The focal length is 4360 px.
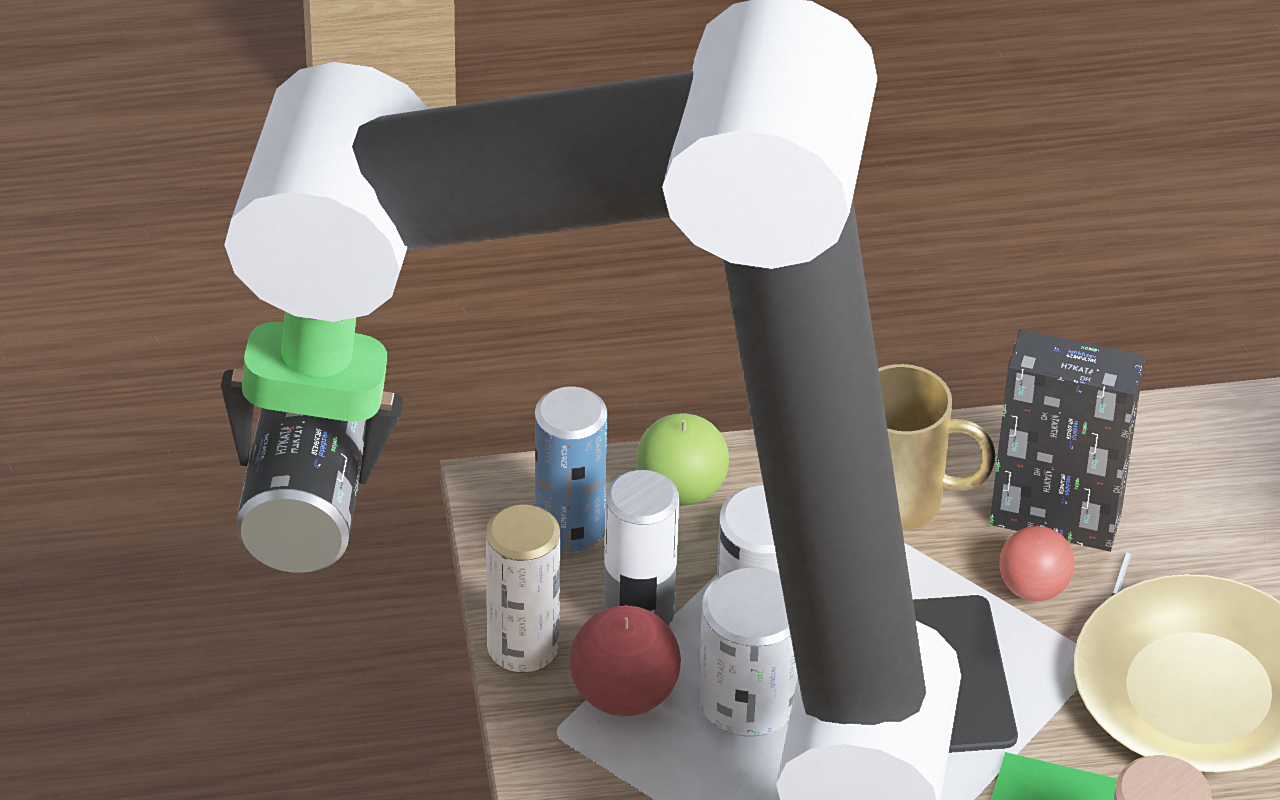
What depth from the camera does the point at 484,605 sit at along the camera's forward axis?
325.0 centimetres

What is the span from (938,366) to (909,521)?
39.01 inches

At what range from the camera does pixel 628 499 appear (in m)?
3.14

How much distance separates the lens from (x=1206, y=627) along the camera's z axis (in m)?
3.24

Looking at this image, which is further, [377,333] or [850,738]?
[377,333]

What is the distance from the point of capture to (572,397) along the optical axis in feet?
10.54

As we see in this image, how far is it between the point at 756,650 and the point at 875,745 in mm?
236

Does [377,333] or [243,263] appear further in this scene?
[377,333]

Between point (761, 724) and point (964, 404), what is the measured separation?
1.14 meters

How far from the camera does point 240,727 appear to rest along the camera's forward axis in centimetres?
395.2

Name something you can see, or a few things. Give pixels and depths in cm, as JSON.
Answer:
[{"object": "can", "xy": [572, 464], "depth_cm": 321.1}]

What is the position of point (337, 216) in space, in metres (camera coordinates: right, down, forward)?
(-0.183, -0.111, 2.632)

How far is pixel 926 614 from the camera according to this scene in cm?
324.1

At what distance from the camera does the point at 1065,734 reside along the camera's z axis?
125.04 inches

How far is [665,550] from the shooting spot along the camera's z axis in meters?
3.16

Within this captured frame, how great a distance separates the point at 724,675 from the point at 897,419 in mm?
301

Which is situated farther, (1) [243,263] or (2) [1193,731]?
(2) [1193,731]

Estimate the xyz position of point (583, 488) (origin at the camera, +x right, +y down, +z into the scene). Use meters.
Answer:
(-0.042, 0.066, 3.233)
